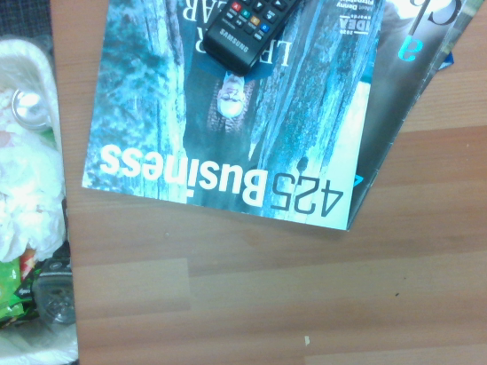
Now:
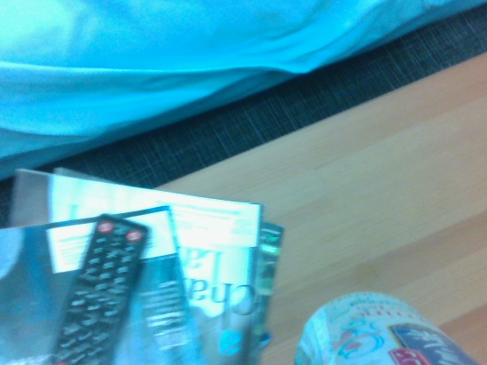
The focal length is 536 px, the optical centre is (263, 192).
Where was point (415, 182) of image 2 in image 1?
out of view
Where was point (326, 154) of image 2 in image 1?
out of view
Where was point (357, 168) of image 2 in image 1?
out of view
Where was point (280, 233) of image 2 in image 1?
out of view
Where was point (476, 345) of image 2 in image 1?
out of view
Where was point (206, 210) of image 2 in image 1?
out of view
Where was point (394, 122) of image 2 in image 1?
out of view
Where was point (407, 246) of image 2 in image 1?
out of view
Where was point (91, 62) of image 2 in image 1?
out of view
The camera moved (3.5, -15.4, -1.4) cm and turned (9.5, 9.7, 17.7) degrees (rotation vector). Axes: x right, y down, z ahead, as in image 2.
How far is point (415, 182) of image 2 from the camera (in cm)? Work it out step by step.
In image 1: out of view, so can't triangulate
Estimated depth ≈ 49.2 cm
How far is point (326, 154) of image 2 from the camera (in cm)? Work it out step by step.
In image 1: out of view, so can't triangulate
Estimated depth ≈ 48.7 cm
